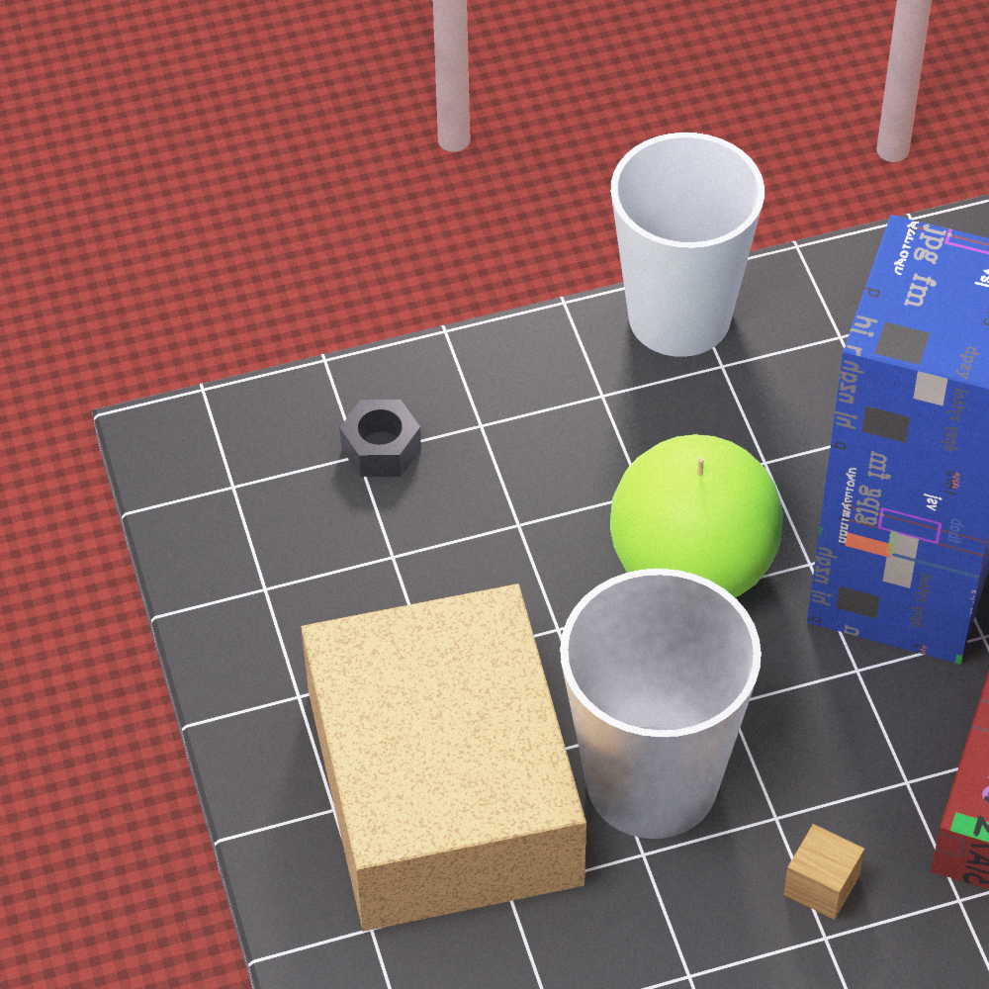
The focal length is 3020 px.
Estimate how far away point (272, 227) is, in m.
2.564
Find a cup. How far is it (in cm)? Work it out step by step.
Position in the image: (684, 208)
Opposite edges: (646, 344), (702, 135)
Apparent span = √((702 - 646)² + (344 - 135)²) = 216 px
Real span ≈ 10.4 cm
Distance = focal length × real span / apparent span = 3020 × 10.4 / 216 = 145.4 cm
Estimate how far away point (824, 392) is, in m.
1.415
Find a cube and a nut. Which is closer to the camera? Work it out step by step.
Cube: pixel (823, 871), depth ≈ 123.8 cm
Nut: pixel (380, 421), depth ≈ 139.7 cm
Depths: 123.8 < 139.7
Closer: cube
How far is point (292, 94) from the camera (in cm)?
265.5
